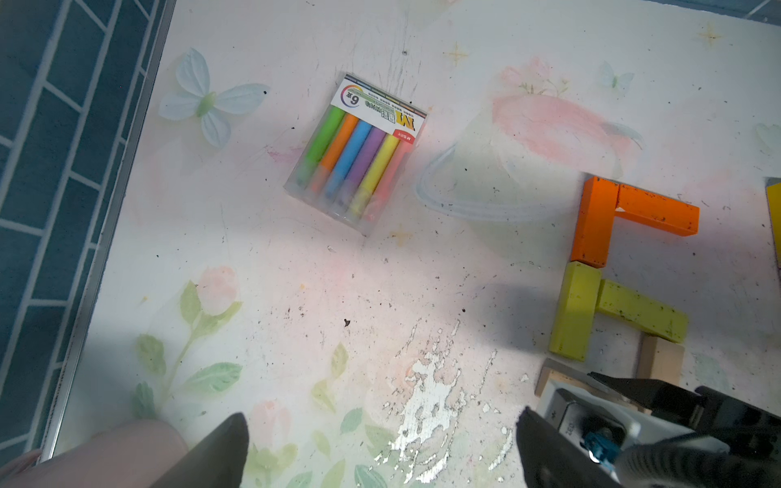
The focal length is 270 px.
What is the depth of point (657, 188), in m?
0.31
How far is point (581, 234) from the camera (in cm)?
29.0
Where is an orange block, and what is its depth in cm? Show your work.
Position in the image: (600, 190)
Endpoints: (587, 264), (603, 178)
Apparent span = √((603 - 587)² + (264 - 178)²) = 87 px
Actual span ≈ 9.2 cm
Depth = focal length · actual span / apparent span = 270 · 9.2 / 87 = 28.6 cm
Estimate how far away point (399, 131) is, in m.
0.29
